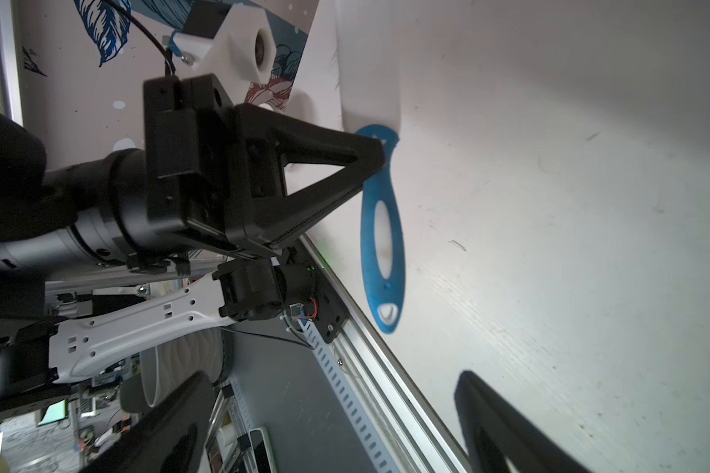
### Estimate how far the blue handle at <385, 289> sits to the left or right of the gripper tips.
right 2.6 cm

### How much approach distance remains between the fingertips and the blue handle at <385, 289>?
4.8 cm

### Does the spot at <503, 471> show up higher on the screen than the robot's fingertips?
no

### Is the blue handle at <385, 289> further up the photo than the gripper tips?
yes

